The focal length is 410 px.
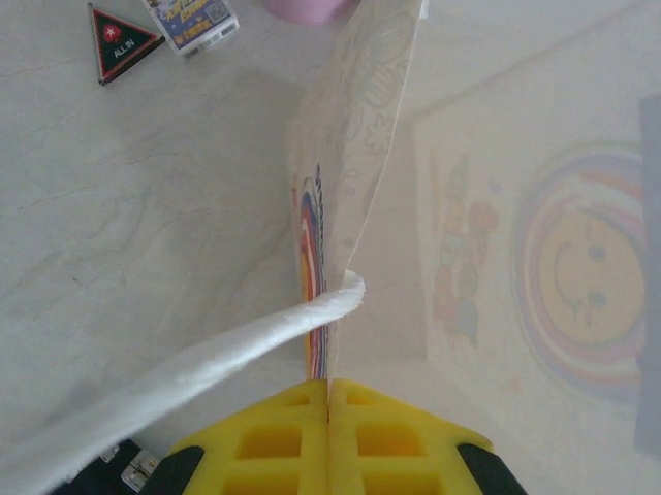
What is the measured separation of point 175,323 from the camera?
0.363 meters

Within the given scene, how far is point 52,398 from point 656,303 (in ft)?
1.834

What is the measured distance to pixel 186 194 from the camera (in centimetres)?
35.9

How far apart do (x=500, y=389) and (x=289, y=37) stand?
14.50 inches

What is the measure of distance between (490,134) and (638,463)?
33.2 centimetres

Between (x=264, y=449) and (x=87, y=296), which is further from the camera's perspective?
(x=87, y=296)

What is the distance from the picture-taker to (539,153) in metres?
0.362

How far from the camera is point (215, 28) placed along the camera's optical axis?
338mm

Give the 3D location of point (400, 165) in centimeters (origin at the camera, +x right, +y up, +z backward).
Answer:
(6.7, 7.4, -35.9)

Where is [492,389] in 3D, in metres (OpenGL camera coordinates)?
(0.153, -0.128, -0.367)

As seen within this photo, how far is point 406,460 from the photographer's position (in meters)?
0.061

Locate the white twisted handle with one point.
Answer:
(207,361)

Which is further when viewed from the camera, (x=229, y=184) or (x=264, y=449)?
(x=229, y=184)

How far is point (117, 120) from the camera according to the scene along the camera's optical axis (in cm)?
35.5

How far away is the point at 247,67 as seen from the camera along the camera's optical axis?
1.167ft

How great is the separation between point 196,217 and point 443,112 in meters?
0.238

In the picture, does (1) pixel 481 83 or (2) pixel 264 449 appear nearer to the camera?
(2) pixel 264 449

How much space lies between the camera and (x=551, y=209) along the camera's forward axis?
364mm
